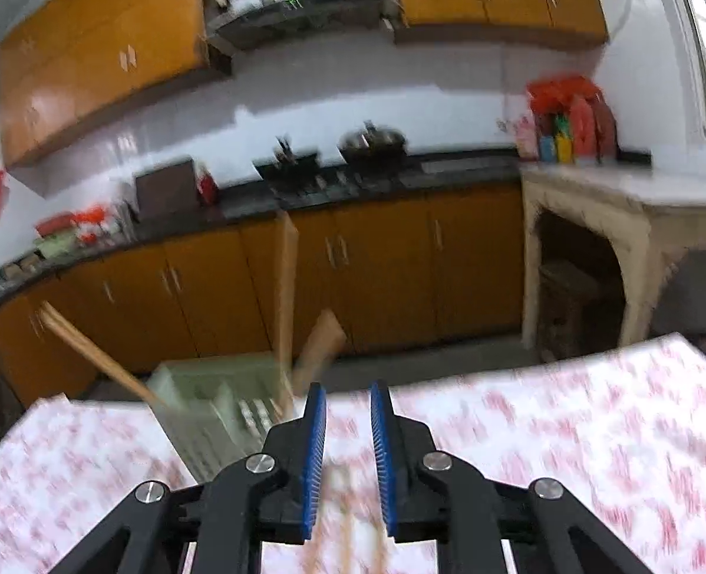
- depth at pixel (312,139): 1.84 m
- depth at pixel (348,84): 1.73 m
- depth at pixel (469,167): 1.68 m
